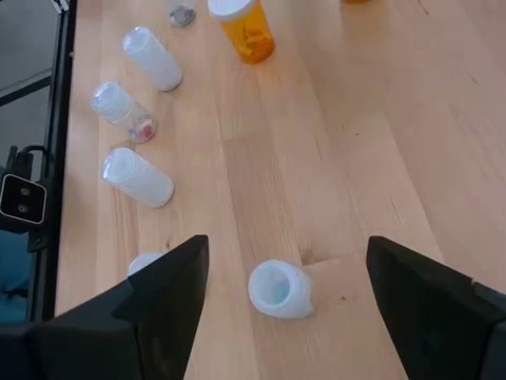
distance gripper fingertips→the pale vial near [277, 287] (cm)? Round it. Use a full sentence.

The distance from the fingertips to the pale vial near [277, 287] is 10 centimeters.

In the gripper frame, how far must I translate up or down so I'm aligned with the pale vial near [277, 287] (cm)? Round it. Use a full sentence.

The gripper's vertical error to the pale vial near [277, 287], expressed in its own frame, is 7 centimeters down.

